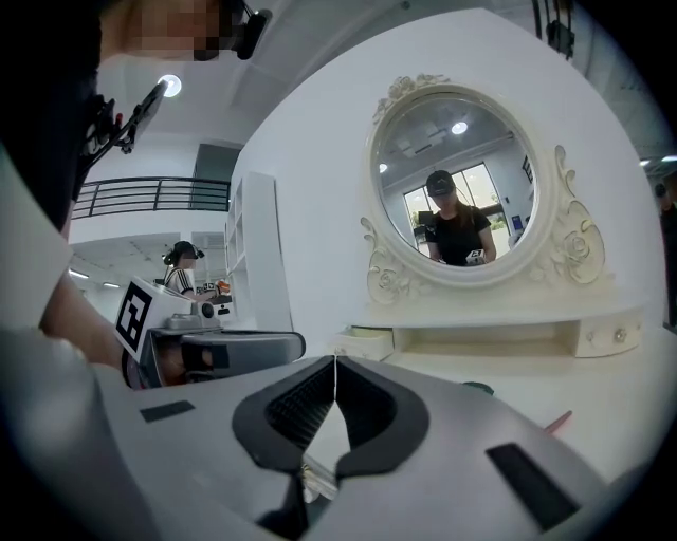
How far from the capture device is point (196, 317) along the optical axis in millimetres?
129

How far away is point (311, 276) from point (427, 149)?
0.757m

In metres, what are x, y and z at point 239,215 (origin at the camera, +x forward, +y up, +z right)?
(1.060, 0.465, -0.750)

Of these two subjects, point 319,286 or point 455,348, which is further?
point 319,286

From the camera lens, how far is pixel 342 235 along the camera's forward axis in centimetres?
67.8

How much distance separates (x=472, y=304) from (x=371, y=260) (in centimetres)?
32.4

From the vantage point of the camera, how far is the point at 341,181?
0.641m

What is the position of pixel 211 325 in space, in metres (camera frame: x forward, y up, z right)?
(0.148, -0.056, -0.143)

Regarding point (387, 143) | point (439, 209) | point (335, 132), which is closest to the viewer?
point (439, 209)

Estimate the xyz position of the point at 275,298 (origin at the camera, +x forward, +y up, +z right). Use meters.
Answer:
(1.018, -0.150, -0.417)

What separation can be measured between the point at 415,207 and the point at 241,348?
0.534m

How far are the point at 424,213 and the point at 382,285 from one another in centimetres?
25.7

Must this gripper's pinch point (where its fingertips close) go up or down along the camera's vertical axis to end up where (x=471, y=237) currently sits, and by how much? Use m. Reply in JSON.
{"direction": "up", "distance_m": 0.155}

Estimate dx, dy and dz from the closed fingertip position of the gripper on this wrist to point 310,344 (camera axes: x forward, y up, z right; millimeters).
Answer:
(835, -376, -166)

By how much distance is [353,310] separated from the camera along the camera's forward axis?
2.170 ft

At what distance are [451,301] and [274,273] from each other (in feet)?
3.258

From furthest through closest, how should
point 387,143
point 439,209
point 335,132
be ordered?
point 335,132, point 387,143, point 439,209

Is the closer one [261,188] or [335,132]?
[335,132]

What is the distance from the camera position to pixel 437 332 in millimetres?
390

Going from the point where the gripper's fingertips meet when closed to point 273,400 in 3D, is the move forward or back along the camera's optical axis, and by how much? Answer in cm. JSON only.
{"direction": "back", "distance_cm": 5.6}

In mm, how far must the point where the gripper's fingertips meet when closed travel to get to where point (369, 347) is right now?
244

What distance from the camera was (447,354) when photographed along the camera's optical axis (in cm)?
30.5

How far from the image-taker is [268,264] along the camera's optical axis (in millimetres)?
1013

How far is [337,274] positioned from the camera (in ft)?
2.352

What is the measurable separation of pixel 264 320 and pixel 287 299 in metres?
0.208

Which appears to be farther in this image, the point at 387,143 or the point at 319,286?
the point at 319,286

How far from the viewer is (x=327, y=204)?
2.364 ft
